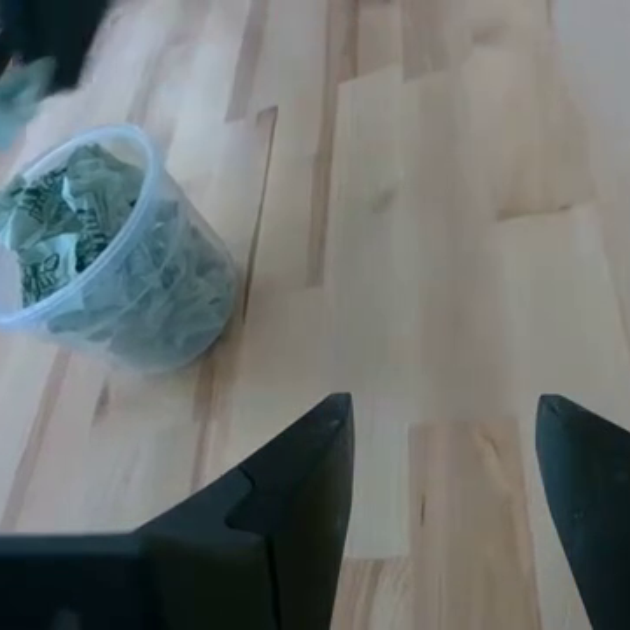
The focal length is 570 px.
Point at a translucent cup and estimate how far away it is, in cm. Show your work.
Pixel: (139, 312)
Edges: (13, 330), (191, 206)
Size in the image = sqrt((191 - 13)**2 + (330 - 206)**2) = 217 px
Real size ~ 8.8 cm
Distance = focal length * real size / size in the image = 570 * 8.8 / 217 = 23.1 cm
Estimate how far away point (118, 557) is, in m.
0.04
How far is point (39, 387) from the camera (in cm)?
32.1
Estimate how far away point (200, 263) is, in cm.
26.9
